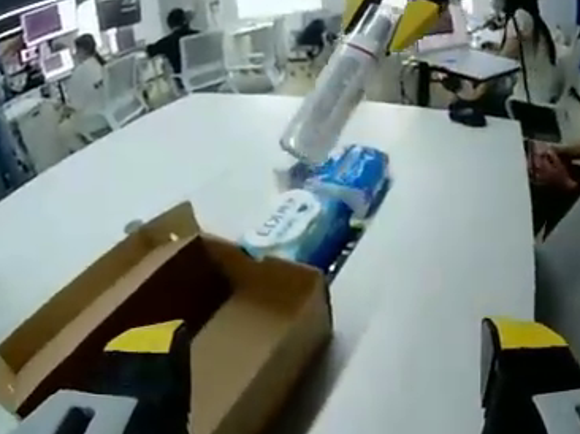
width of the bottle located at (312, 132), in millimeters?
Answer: Close to 29 mm.
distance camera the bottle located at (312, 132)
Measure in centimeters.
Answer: Somewhere near 20.4 cm.
